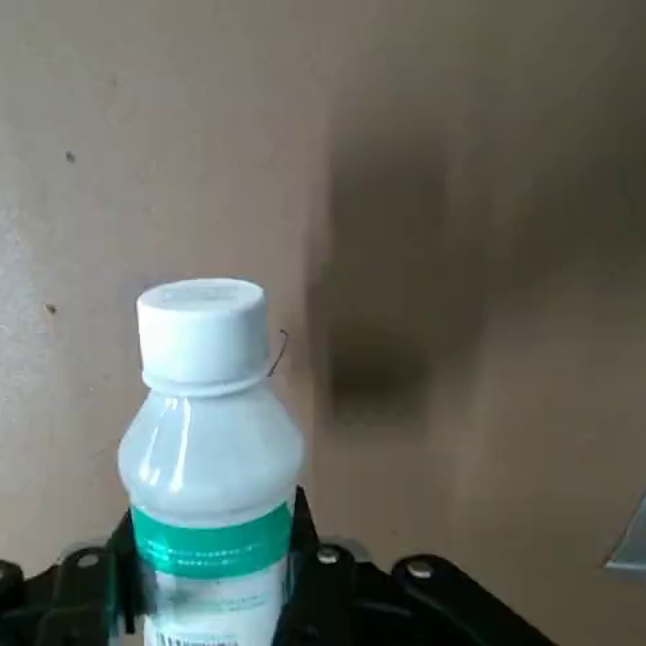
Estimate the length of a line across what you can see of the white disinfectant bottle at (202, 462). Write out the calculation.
Physical span ≈ 4.1 cm
Endpoints: (119, 462), (302, 462)
Span in pixels = 302 − 119 = 183 px
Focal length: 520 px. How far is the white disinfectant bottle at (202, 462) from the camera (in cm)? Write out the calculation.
Depth = focal length × physical span ÷ span in pixels = 520 × 4.1 ÷ 183 = 11.7 cm
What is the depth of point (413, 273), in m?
0.173
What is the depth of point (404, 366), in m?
0.187
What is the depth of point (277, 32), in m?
0.147
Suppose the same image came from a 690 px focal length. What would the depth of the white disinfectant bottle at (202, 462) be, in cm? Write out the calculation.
Depth = focal length × physical span ÷ span in pixels = 690 × 4.1 ÷ 183 = 15.5 cm
